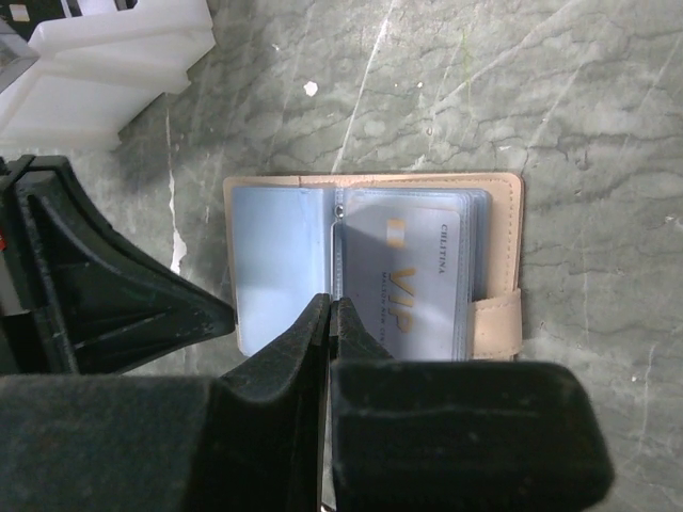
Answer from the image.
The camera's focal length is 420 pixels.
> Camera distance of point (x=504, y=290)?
16 centimetres.
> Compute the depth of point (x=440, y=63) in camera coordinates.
16 centimetres.
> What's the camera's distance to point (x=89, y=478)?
3 centimetres.
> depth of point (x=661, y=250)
13 centimetres.
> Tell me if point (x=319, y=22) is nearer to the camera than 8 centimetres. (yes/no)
No.
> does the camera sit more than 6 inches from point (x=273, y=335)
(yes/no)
Yes.
